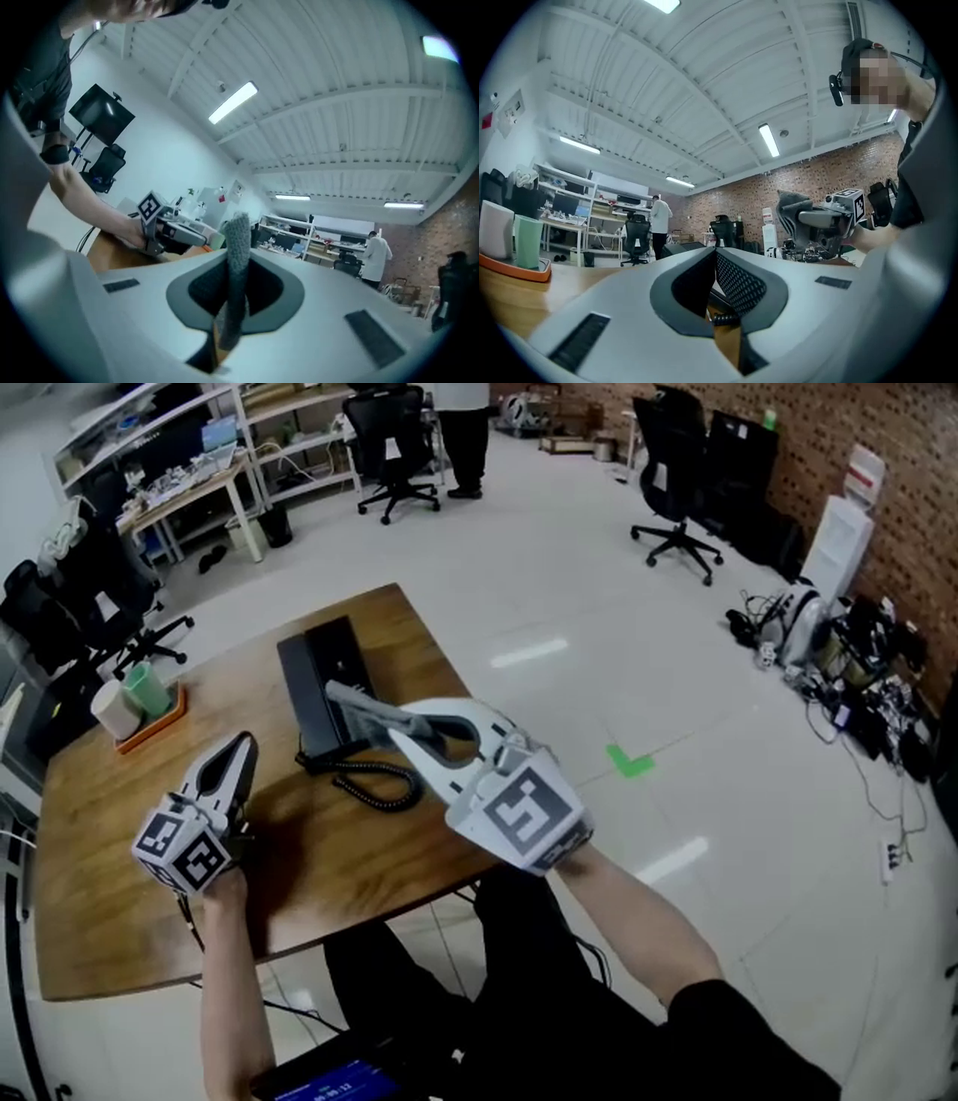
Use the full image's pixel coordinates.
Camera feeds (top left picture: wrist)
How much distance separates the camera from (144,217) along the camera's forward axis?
0.689ft

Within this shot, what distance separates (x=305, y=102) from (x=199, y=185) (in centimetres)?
262.5

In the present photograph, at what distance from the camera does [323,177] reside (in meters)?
2.545

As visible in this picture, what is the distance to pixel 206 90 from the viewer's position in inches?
67.37

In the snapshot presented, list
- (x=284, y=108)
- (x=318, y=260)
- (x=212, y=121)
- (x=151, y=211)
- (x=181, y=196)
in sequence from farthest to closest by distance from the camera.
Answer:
(x=318, y=260) > (x=181, y=196) > (x=212, y=121) > (x=284, y=108) > (x=151, y=211)

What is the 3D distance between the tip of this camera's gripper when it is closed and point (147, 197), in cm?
25.0

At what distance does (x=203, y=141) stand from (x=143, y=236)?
2869 mm

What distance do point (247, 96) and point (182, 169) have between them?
6.313ft

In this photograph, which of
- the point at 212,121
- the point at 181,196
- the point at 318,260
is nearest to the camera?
the point at 212,121

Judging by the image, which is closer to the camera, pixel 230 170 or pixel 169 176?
pixel 169 176

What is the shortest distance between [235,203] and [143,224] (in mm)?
3112

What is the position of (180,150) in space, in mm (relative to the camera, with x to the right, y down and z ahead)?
(-1311, -892, 2297)

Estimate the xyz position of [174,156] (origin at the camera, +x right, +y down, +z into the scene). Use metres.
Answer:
(-1.407, -0.737, 2.223)

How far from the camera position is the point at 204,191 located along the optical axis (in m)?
2.675

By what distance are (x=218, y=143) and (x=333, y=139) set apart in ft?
8.637

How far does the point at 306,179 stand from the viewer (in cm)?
293.3

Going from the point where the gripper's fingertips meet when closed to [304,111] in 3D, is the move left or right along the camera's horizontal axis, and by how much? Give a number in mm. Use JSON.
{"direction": "right", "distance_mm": 1063}

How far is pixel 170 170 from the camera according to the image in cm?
218.5

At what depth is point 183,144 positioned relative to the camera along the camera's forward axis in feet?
7.664

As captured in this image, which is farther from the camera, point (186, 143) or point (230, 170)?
point (230, 170)

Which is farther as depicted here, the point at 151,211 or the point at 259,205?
the point at 259,205

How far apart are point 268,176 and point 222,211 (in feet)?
6.068

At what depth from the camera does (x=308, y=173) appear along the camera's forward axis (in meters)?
2.696

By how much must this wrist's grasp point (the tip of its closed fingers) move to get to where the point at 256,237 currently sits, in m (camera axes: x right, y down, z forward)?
(0.314, 0.793, 1.822)

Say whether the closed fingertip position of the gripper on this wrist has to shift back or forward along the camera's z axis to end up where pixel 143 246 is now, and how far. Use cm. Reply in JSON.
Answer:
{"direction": "forward", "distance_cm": 9.9}

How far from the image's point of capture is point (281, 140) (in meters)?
2.206

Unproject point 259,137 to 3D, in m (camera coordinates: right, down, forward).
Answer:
(0.454, -1.203, 2.395)
